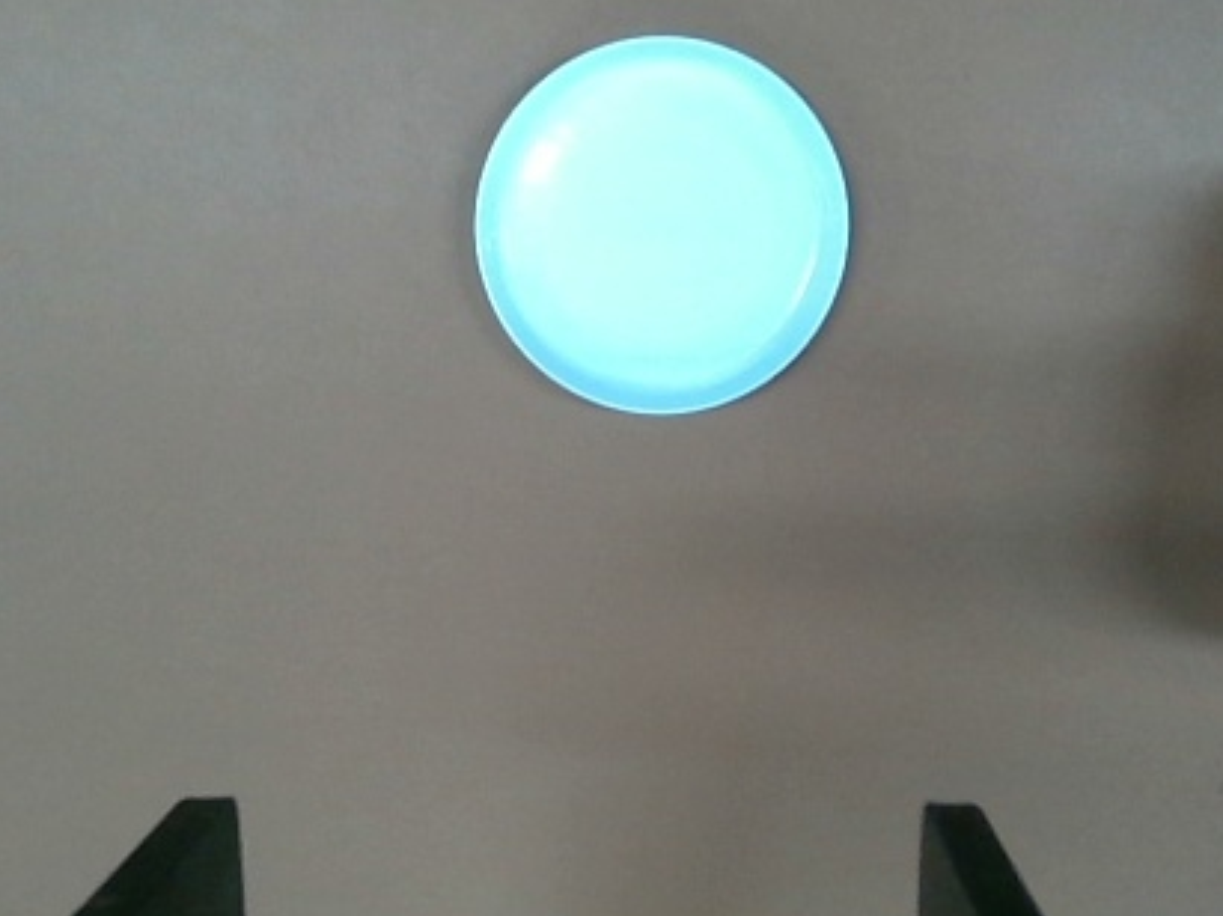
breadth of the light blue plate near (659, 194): 185 mm
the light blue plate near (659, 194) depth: 584 mm
